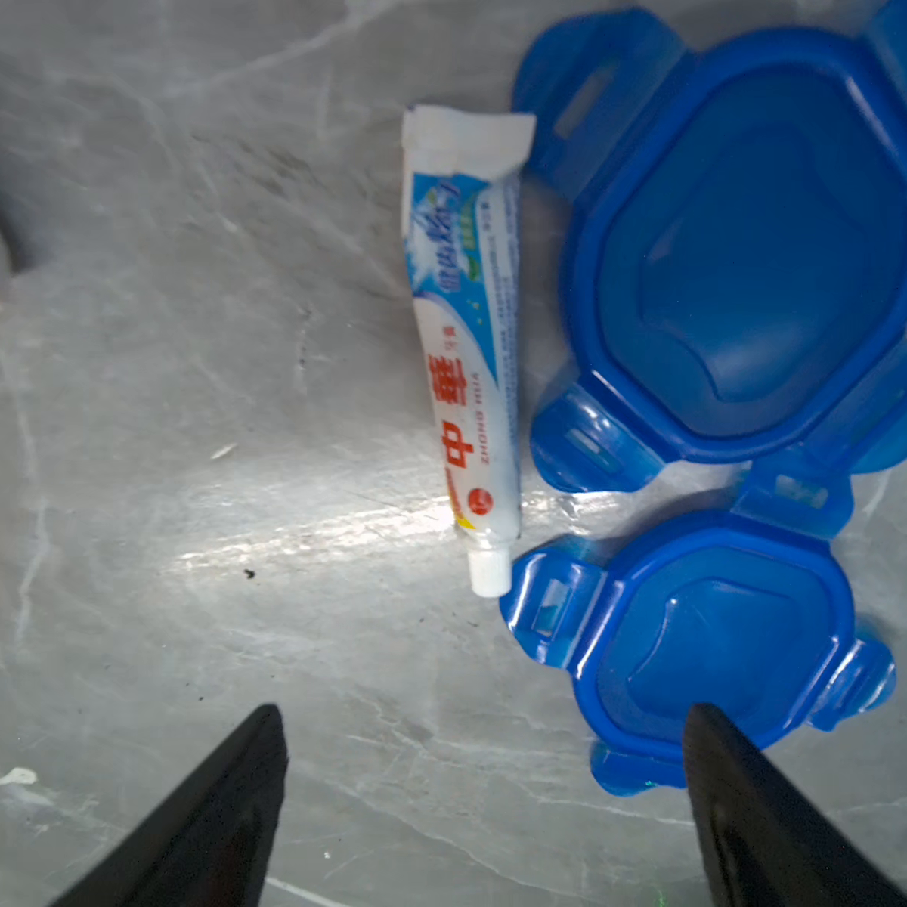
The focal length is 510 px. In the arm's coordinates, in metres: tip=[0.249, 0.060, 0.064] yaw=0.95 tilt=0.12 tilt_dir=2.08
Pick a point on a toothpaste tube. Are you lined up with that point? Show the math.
Toothpaste tube: at (471, 346)
Spot straight below the gripper: (480, 599)
Error right in the image ≈ -0.002 m
Error up in the image ≈ 0.060 m
Image right, in the arm's axes = (cos(yaw), sin(yaw)) = (cos(0.95), sin(0.95)) = (0.582, 0.813)
Image up, in the arm's axes = (-sin(yaw), cos(yaw)) = (-0.813, 0.582)
Move = error right × image right + error up × image up = -0.002 × (0.582, 0.813) + 0.060 × (-0.813, 0.582) = (-0.050, 0.033) m
Target = tip + move = (0.249, 0.060) + (-0.050, 0.033) = (0.199, 0.093) m
Distance to move = √((-0.050)² + 0.033²) = 0.060 m
Lined up (within 0.02 m)? 0.060 ≥ 0.02, so no
